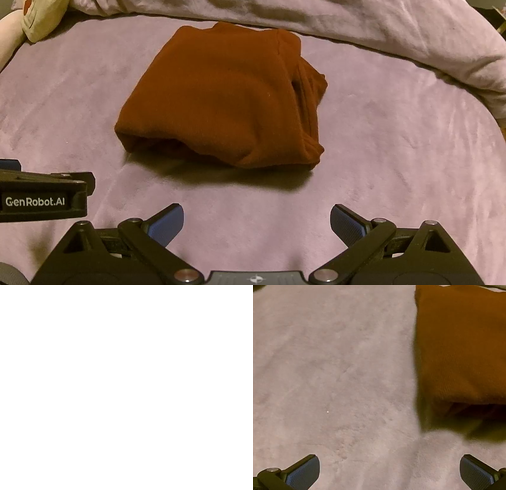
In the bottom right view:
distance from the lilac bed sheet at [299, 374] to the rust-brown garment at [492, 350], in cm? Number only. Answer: 24.3
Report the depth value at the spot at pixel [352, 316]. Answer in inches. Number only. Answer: 13.9
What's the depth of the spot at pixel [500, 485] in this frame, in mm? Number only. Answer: 74
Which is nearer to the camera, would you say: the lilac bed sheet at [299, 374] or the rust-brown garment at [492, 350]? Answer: rust-brown garment
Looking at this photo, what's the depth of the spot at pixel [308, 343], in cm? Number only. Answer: 32.5
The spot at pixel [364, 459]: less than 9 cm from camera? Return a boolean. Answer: False
